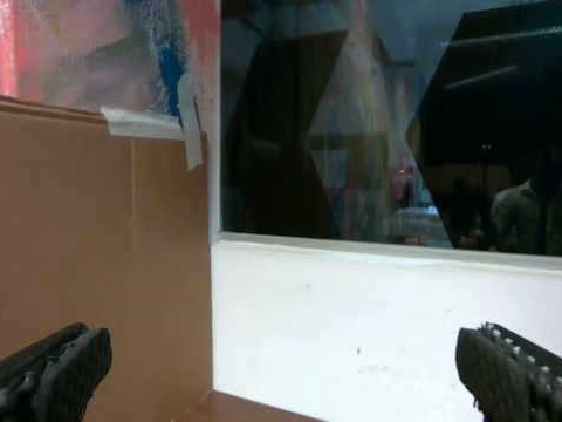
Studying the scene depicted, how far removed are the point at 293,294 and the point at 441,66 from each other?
52.8 cm

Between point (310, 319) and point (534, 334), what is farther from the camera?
point (310, 319)

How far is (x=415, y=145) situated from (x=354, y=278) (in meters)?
0.279

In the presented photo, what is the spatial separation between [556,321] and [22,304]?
806 mm

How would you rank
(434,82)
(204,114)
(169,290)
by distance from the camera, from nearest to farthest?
1. (434,82)
2. (169,290)
3. (204,114)

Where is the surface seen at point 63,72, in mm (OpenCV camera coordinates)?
(-328, -210, 575)

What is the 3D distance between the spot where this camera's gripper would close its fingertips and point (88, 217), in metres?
0.594

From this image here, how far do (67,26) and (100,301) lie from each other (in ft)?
1.419

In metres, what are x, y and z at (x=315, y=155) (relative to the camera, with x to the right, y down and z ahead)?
(0.073, -0.116, 0.799)

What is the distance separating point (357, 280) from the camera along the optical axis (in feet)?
2.428

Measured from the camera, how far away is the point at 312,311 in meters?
0.785

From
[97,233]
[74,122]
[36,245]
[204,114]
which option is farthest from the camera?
[204,114]

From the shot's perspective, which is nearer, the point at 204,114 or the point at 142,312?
the point at 142,312

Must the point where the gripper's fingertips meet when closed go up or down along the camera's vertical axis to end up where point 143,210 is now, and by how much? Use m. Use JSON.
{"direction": "up", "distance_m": 0.035}

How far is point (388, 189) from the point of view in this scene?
74.1cm

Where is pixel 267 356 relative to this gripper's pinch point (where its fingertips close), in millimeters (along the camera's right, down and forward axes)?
(-30, 287, 740)

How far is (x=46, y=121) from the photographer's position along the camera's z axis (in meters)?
0.544

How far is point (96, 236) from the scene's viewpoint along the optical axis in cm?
61.7

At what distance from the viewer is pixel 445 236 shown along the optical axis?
701 millimetres

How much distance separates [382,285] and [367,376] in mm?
188

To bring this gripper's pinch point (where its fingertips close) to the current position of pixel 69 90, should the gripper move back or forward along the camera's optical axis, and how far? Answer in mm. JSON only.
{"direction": "forward", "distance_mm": 488}

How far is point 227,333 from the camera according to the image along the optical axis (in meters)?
0.875

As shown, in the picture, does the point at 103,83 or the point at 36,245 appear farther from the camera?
the point at 103,83

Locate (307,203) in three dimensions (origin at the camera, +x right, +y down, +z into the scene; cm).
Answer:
(5.6, -1.6, 81.2)

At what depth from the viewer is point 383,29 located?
728 mm

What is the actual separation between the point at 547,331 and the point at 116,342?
0.720m

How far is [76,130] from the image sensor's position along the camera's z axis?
585 mm
